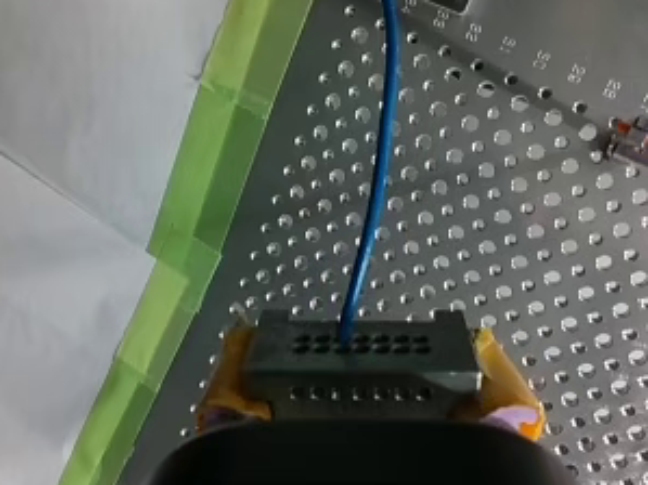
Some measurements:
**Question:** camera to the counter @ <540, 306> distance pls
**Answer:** Roughly 37.3 centimetres.

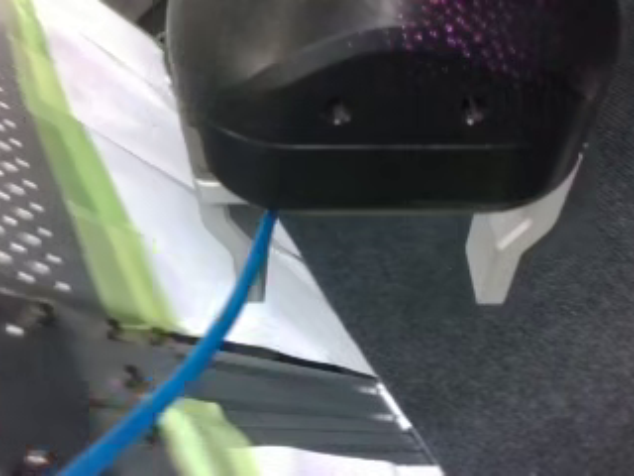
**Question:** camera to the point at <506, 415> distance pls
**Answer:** Roughly 53.3 centimetres.

